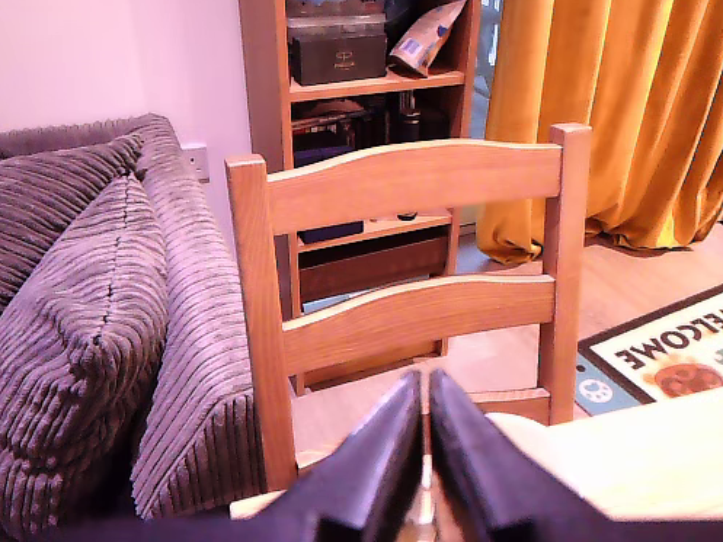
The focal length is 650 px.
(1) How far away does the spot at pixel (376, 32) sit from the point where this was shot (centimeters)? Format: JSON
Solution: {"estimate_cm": 116.5}
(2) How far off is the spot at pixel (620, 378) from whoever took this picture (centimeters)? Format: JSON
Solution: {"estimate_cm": 156.7}
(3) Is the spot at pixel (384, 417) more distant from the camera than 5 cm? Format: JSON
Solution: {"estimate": true}
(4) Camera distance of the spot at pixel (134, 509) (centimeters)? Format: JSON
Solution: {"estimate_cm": 76.3}
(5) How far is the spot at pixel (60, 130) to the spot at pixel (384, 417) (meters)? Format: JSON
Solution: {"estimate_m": 1.362}
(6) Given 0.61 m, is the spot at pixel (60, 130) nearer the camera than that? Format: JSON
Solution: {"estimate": false}
